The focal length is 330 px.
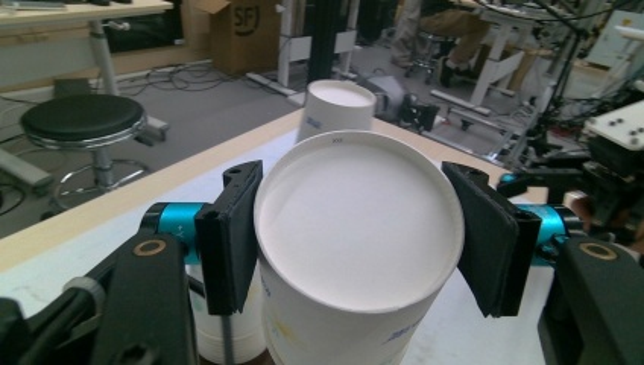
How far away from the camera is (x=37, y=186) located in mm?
1268

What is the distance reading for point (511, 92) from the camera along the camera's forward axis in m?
3.078

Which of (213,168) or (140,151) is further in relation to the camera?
(140,151)

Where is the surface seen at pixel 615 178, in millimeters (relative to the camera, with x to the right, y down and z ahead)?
(284, -4, 316)

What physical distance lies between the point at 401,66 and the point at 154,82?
2.220 m

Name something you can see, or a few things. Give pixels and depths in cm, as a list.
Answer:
- black round stool [82,120]: 94.6 cm
- cup [357,251]: 8.3 cm

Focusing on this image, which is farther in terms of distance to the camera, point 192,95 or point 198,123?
point 192,95

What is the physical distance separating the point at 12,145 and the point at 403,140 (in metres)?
1.772

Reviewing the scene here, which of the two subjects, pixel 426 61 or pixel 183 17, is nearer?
pixel 183 17

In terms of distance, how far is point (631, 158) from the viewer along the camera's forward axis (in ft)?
0.959

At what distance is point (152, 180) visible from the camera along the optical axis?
0.480m

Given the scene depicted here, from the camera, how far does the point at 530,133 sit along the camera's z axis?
1.650 meters

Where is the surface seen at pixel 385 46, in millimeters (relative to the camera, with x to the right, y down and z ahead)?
(691, -1497, 3618)

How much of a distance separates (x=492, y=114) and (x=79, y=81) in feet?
9.375

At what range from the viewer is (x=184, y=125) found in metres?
1.870

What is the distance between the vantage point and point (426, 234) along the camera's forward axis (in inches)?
3.39

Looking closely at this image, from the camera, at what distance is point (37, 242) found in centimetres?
36.5

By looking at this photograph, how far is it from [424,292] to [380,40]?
3977 mm
